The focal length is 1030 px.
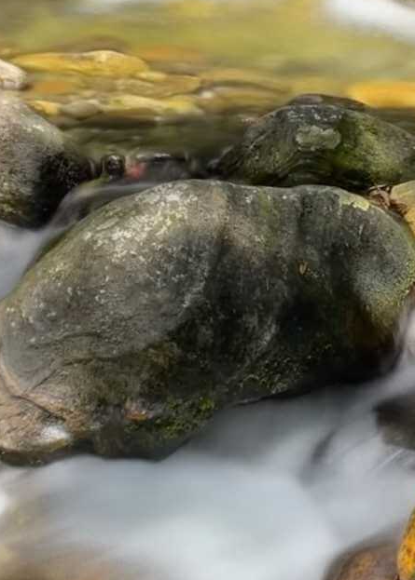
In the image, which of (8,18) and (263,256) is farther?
(8,18)

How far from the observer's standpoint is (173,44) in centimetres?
556

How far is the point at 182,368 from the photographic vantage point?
9.84ft

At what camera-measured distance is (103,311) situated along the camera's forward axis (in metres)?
2.97

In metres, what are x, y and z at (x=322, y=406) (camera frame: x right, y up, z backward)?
(0.35, -0.35, -3.21)

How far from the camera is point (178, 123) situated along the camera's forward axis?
450cm

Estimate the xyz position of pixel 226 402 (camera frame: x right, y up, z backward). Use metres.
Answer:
(0.05, -0.33, -3.09)

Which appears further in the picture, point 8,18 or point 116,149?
point 8,18

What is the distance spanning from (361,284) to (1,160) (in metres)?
1.41

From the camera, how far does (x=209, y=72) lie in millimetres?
5156

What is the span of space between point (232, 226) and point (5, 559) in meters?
1.13

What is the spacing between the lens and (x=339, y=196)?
3.37 meters

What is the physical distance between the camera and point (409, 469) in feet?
9.74

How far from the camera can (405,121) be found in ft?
15.3

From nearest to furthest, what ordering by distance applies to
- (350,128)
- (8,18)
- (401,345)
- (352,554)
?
(352,554)
(401,345)
(350,128)
(8,18)

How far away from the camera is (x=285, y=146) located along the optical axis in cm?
394

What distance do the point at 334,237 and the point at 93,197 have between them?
1.08 metres

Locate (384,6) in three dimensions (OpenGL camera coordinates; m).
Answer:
(1.12, 1.80, -6.37)

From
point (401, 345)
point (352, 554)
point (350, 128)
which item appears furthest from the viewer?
point (350, 128)

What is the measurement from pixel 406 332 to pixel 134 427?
3.14 feet

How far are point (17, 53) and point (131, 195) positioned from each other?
2.09 meters

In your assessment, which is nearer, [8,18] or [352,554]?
[352,554]

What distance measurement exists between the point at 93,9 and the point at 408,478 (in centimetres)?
404
